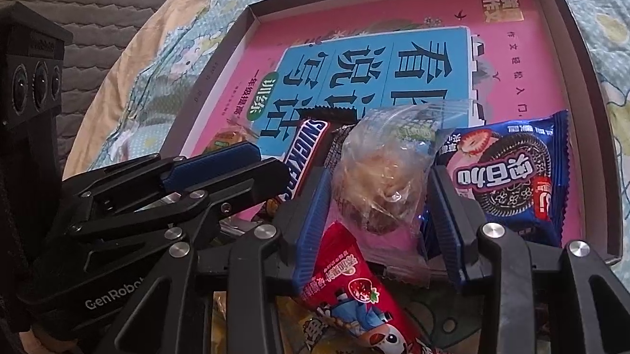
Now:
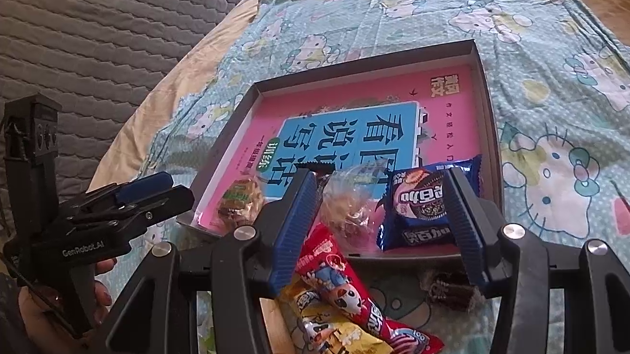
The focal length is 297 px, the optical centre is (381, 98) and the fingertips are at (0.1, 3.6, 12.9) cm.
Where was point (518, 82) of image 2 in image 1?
[592, 15]
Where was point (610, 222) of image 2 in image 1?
out of view
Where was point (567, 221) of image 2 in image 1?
out of view
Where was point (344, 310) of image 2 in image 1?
out of view
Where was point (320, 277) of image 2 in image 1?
[339, 316]
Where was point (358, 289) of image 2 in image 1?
[404, 327]
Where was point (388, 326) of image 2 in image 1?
out of view
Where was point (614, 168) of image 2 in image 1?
out of view
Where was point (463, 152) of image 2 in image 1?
[541, 101]
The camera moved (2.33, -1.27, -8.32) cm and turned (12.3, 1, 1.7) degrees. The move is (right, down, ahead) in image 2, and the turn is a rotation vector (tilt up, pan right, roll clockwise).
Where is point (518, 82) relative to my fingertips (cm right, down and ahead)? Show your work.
Same point in image 1: (592, 15)
Lens distortion: too large to triangulate
Depth ≈ 28.6 cm
Right of the camera ≈ 14.3 cm
Down from the camera ≈ -1.7 cm
From the fingertips = (right, down, depth) - fingertips = (14.3, -1.7, 28.6) - (0.1, 3.6, 12.9) = (14.2, -5.3, 15.7) cm
Between the fingers? no
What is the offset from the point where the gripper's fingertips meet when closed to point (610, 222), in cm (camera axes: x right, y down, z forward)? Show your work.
Same point in image 1: out of view, so can't triangulate
Depth ≈ 15.0 cm
Right of the camera ≈ 16.3 cm
Down from the camera ≈ 8.8 cm
From the fingertips = (right, down, depth) - fingertips = (16.3, 8.8, 15.0) - (0.1, 3.6, 12.9) = (16.2, 5.2, 2.1) cm
Between the fingers? no
